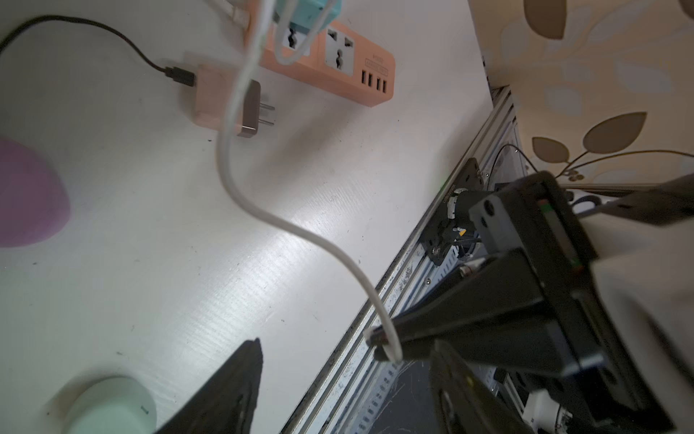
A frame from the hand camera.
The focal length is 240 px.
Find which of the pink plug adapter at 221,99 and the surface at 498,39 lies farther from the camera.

surface at 498,39

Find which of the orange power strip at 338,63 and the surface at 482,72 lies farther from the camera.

surface at 482,72

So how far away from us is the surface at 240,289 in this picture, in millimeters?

229

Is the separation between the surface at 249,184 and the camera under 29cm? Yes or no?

yes

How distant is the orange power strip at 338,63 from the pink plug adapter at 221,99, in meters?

0.117

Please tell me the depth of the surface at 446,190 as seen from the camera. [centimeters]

41.9

